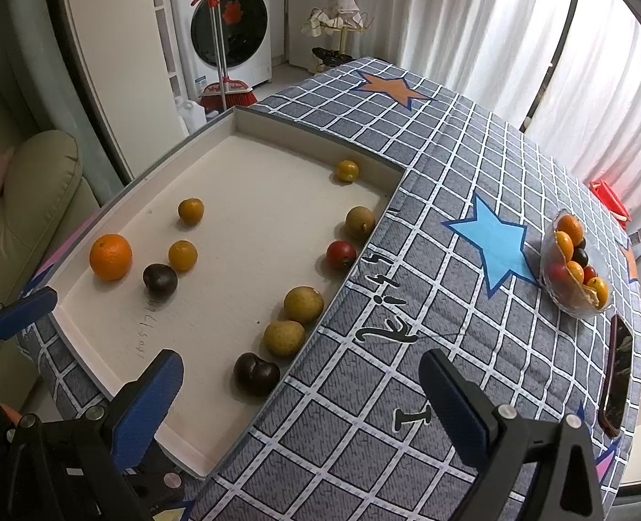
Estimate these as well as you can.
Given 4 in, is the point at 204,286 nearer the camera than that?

Nope.

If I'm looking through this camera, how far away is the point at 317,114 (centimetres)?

Roughly 34.6 cm from the viewpoint.

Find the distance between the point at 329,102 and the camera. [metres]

Maybe 0.370 m.

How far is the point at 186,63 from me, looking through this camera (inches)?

Roughly 37.8 in.

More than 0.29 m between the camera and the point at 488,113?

Yep.

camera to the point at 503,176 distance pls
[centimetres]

Looks like 32.8 cm.

